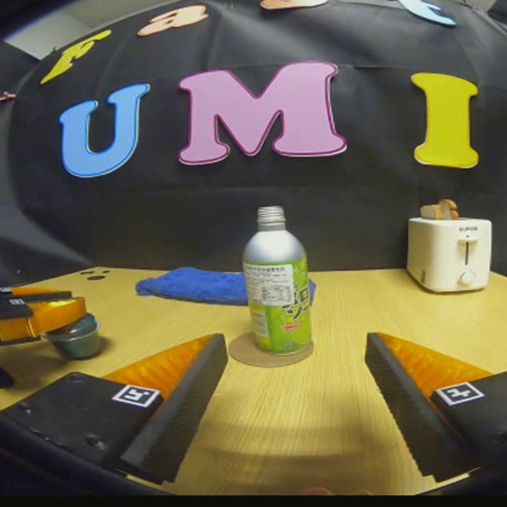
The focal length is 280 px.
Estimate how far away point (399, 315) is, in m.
0.402
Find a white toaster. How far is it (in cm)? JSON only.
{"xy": [449, 242], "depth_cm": 45.4}
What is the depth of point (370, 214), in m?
0.646
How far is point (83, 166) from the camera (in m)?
0.577
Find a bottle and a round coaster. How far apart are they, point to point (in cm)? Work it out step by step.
Bottle: at (276, 264), depth ≈ 27.5 cm
Round coaster: at (245, 350), depth ≈ 31.0 cm
Offset across the image ≈ 13.4 cm
Depth offset = 31.0 - 27.5 = 3.5 cm
Straight-line distance = sqrt(offset across the image^2 + depth offset^2) = sqrt(13.4^2 + 3.5^2) = 13.8 cm
